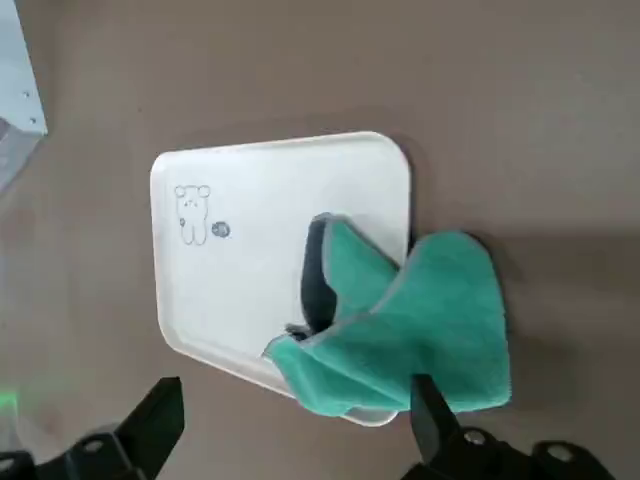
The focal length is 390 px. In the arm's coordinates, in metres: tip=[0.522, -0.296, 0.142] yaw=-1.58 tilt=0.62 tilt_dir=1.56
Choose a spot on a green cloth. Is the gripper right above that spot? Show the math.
Green cloth: pixel (410, 321)
Spot straight below the gripper: (410, 311)
Error right in the picture ≈ 0.001 m
Error up in the picture ≈ -0.006 m
Picture right, in the arm's axes = (cos(yaw), sin(yaw)) = (cos(-1.58), sin(-1.58)) = (-0.009, -1.000)
Picture up, in the arm's axes = (-sin(yaw), cos(yaw)) = (1.000, -0.009)
Move = error right × picture right + error up × picture up = 0.001 × (-0.009, -1.000) + (-0.006) × (1.000, -0.009) = (-0.006, -0.001) m
Goal = tip + move = (0.522, -0.296) + (-0.006, -0.001) = (0.516, -0.297) m
Distance to move = √((-0.006)² + (-0.001)²) = 0.006 m
Lined up (within 0.02 m)? 0.006 < 0.02, so yes
